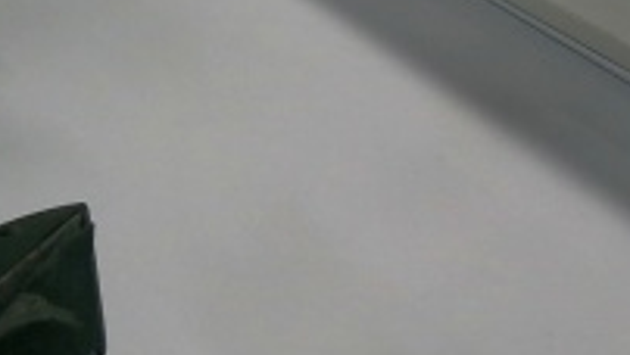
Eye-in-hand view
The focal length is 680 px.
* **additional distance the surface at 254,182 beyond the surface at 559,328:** 40 millimetres
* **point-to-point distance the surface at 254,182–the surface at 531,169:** 86 millimetres
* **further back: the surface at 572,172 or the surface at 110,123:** the surface at 110,123
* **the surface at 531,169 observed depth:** 205 millimetres
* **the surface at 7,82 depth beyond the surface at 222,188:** 38 millimetres
